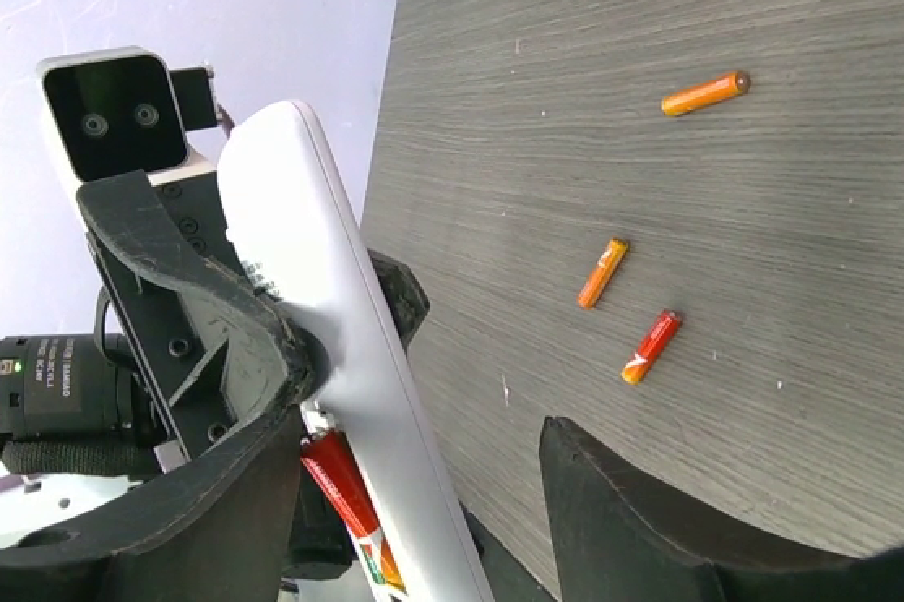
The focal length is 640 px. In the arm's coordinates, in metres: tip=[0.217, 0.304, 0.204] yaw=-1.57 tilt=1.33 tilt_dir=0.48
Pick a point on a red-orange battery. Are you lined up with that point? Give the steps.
Red-orange battery: pixel (349, 503)
Where the gripper would land, going straight down: (420, 425)
Gap right in the picture: about -0.011 m
Gap up in the picture: about -0.019 m
Picture right, in the arm's axes = (cos(yaw), sin(yaw)) = (cos(-1.57), sin(-1.57)) = (0.001, -1.000)
Picture up, in the arm's axes = (-sin(yaw), cos(yaw)) = (1.000, 0.001)
Move = gap right * picture right + gap up * picture up = -0.011 * (0.001, -1.000) + (-0.019) * (1.000, 0.001) = (-0.019, 0.011) m
Goal = tip + move = (0.217, 0.304) + (-0.019, 0.011) = (0.198, 0.315) m
Distance to move = sqrt((-0.019)^2 + 0.011^2) = 0.022 m
Lined up (within 0.02 m)? 0.022 >= 0.02, so no
